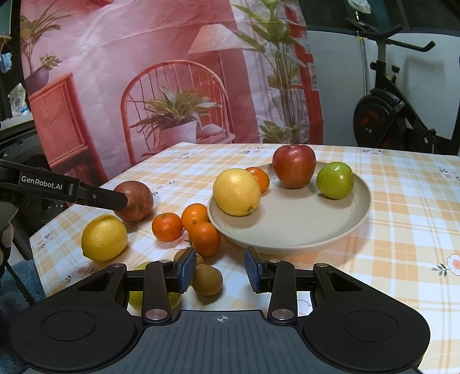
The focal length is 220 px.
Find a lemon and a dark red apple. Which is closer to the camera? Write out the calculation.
Lemon: at (236, 192), depth: about 23.6 cm
Dark red apple: at (135, 201), depth: about 28.4 cm
Depths: 23.6 < 28.4
Closer to the camera: lemon
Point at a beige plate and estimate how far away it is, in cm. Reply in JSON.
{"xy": [290, 230], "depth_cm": 21.7}
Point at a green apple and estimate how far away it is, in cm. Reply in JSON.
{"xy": [335, 180], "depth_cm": 22.2}
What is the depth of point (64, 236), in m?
0.32
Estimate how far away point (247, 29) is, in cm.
66.1
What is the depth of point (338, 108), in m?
1.27
